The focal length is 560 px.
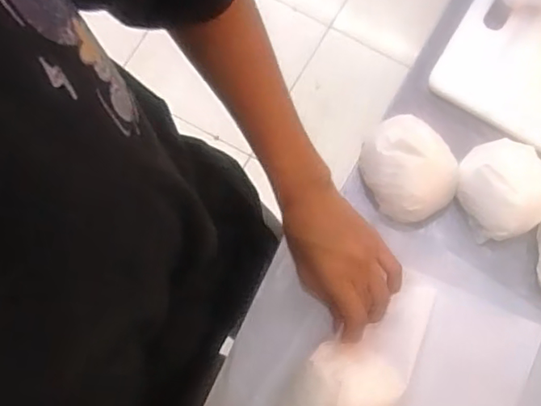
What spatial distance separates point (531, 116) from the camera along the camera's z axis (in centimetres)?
48.5

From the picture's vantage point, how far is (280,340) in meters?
0.49

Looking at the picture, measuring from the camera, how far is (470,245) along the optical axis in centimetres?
48.4

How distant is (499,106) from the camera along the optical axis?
1.617 ft

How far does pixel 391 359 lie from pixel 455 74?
0.874 ft

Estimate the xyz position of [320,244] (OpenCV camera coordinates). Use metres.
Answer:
(0.040, 0.033, 0.444)

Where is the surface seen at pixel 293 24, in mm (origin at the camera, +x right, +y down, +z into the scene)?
(65, -444, 1438)

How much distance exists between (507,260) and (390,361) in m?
0.14

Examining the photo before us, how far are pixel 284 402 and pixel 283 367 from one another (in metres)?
0.04

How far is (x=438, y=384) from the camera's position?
0.46 meters

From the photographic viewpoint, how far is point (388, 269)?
449mm

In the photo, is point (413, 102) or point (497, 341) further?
point (413, 102)

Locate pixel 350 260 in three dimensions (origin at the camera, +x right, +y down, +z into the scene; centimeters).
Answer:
(6.2, 4.4, 42.5)

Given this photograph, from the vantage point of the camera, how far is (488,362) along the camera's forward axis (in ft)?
1.50

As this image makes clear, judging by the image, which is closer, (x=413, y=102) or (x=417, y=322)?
(x=417, y=322)

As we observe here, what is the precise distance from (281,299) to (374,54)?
1.04m

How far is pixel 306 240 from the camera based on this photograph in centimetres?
44.7

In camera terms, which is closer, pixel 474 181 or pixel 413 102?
pixel 474 181

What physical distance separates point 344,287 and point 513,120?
0.23 meters

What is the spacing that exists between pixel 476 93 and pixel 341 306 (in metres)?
0.23

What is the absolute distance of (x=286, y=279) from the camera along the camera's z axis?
1.612 ft
